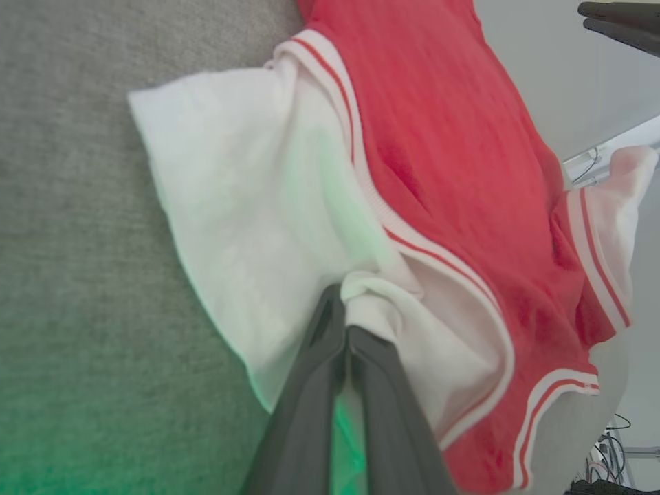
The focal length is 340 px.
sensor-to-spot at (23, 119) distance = 2.5 inches.
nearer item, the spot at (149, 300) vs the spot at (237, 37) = The spot at (149, 300).
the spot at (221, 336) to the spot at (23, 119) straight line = 2.3 inches.
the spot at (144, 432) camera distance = 2.7 inches.
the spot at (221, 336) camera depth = 3.2 inches.
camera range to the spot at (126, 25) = 3.2 inches.
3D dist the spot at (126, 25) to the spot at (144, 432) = 3.6 inches.
